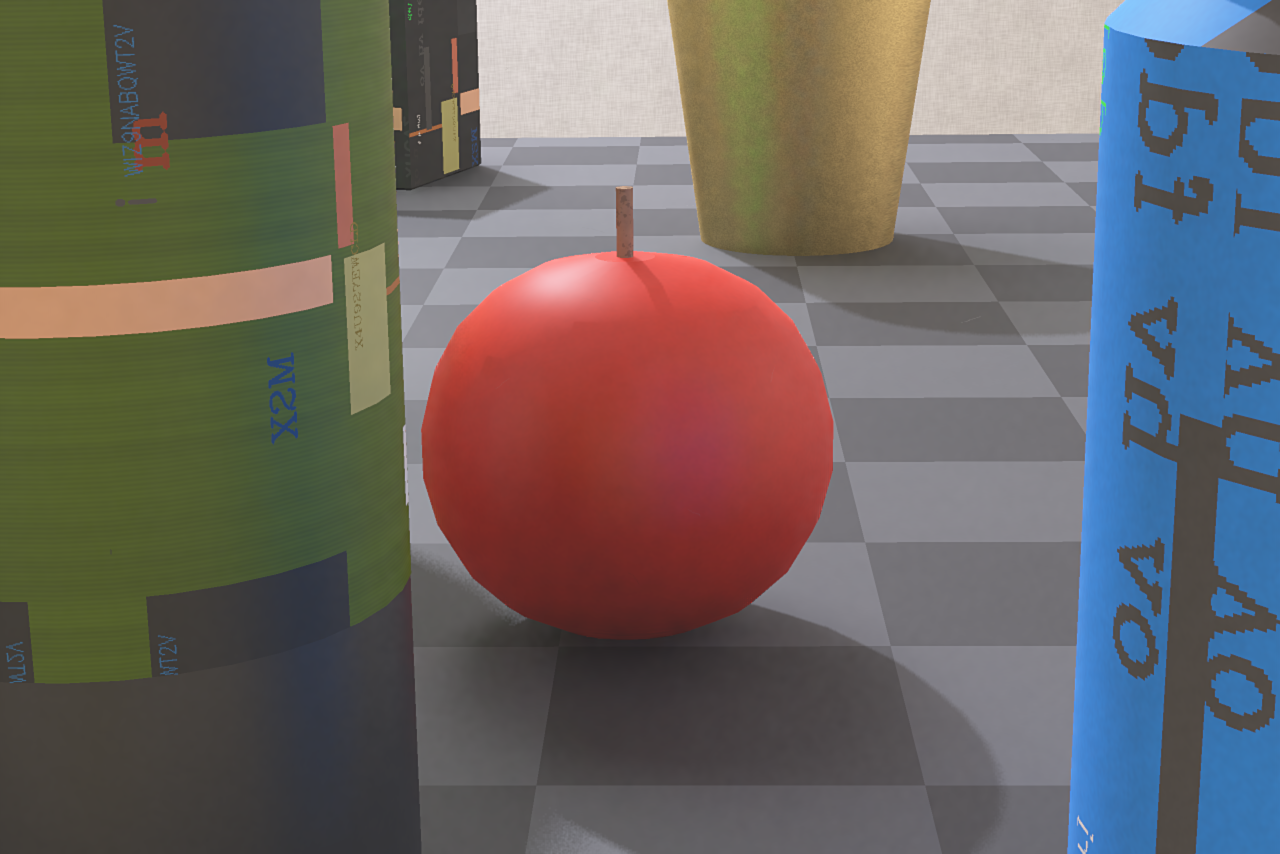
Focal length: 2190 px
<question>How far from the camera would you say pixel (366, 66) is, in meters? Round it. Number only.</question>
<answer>0.21</answer>
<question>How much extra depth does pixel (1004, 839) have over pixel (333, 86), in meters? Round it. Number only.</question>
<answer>0.06</answer>
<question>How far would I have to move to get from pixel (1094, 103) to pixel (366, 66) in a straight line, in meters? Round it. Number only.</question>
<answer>3.25</answer>
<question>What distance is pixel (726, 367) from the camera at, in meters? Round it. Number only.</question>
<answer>0.30</answer>
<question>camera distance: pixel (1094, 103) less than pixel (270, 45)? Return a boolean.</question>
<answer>false</answer>
